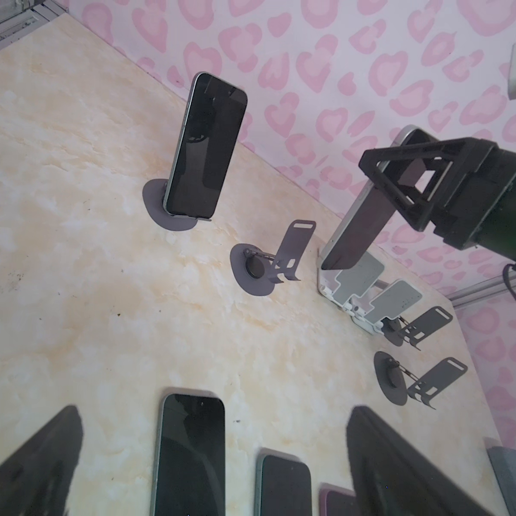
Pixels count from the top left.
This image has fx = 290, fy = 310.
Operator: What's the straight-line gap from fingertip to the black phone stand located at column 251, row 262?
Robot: 13.8 inches
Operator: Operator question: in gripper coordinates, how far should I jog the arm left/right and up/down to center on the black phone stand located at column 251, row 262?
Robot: 2.2 inches right and 4.6 inches down
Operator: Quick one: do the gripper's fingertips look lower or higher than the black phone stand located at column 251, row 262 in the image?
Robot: lower
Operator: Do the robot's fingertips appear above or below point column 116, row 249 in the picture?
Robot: below
